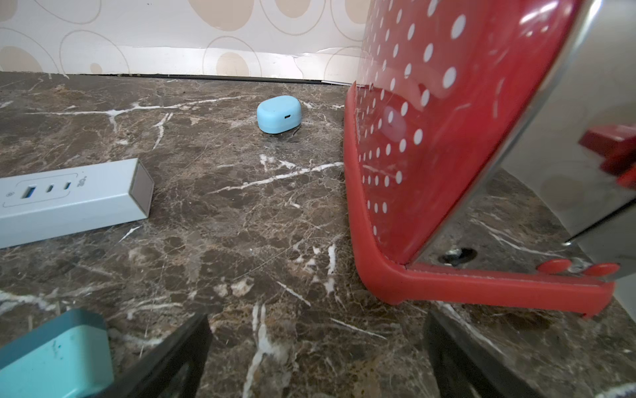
How far past the fingertips, in the pointing direction, is the teal charger at (279, 116)? Roughly is fine.
22cm
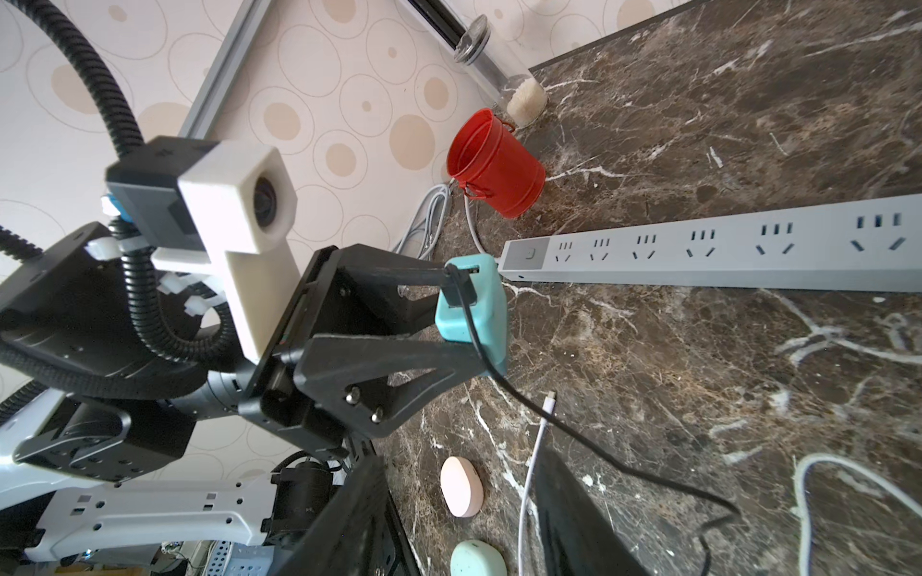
How far past the fingertips, in the pointing direction, is the teal charger at (491, 315)? Roughly is fine.
6cm
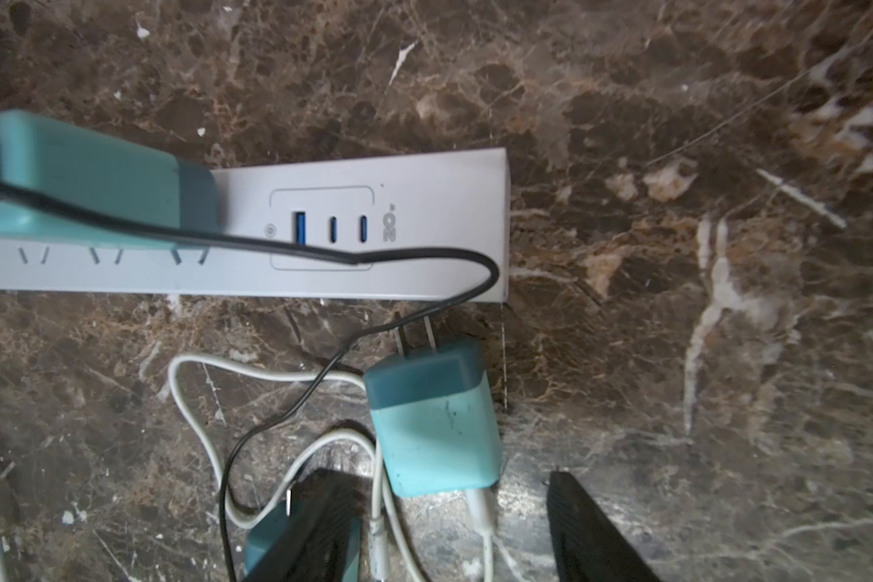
How far past the fingertips, in the pointing direction, is the power strip at (368, 204)? Roughly is fine.
5cm
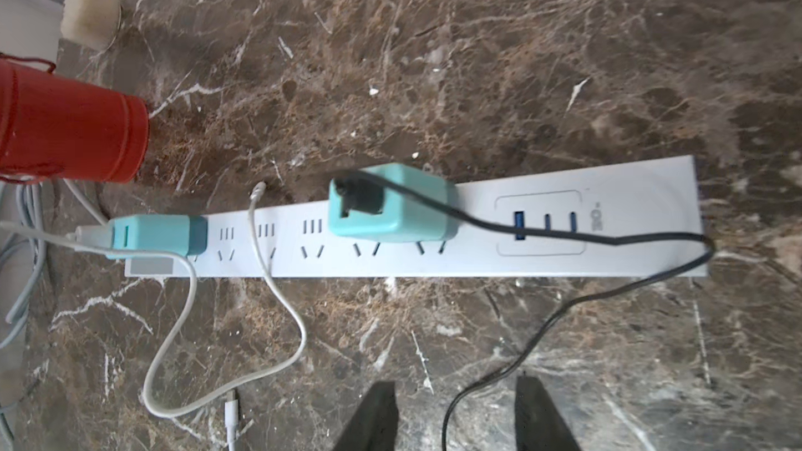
How far past the fingertips, in the pointing direction, is the bucket at (29, 125)? Roughly is fine.
24cm
